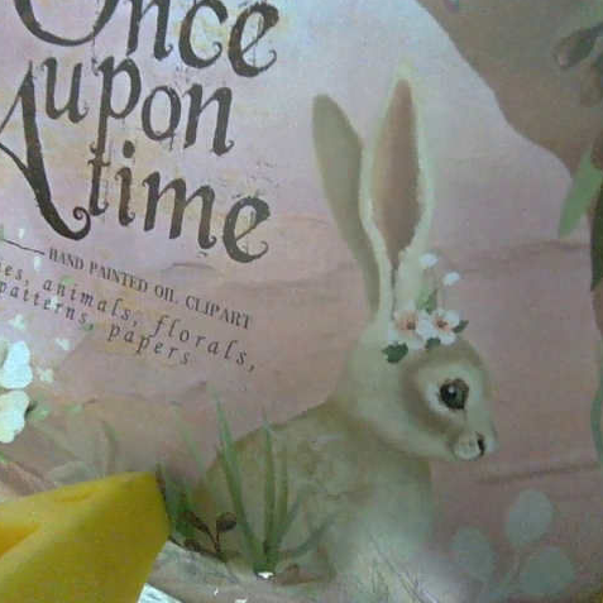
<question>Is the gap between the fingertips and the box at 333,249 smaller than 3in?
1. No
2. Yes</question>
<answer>2. Yes</answer>
